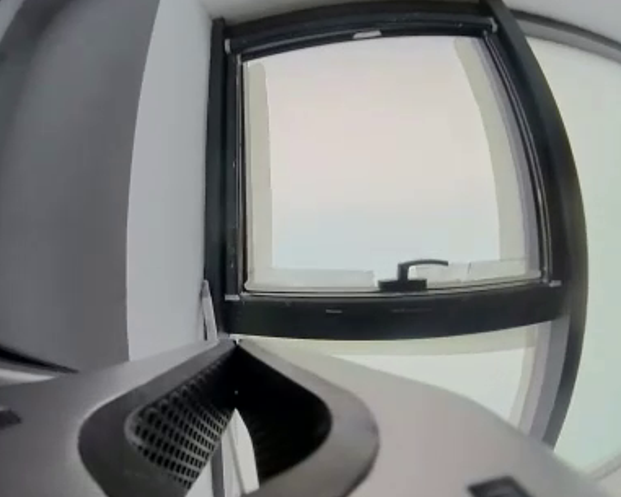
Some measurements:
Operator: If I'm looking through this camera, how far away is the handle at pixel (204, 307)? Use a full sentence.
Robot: Seen from the camera, the handle at pixel (204, 307) lies at a depth of 51.6 centimeters.
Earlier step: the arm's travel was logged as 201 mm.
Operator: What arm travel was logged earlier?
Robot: The logged arm travel was 201 mm.
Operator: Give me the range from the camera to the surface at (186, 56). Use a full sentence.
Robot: The distance from the camera to the surface at (186, 56) is 42.9 centimeters.
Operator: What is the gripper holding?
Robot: Nothing that can be seen.
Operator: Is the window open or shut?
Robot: The window looks shut.
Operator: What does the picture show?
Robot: A wide-angle view past a grey and black gripper towards a dark-framed window with a black handle, set among pale walls and panels.
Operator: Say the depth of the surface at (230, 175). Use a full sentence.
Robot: The range from the camera to the surface at (230, 175) is 56.3 centimeters.
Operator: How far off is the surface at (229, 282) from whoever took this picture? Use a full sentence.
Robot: The z-distance from the camera to the surface at (229, 282) is 56.8 centimeters.
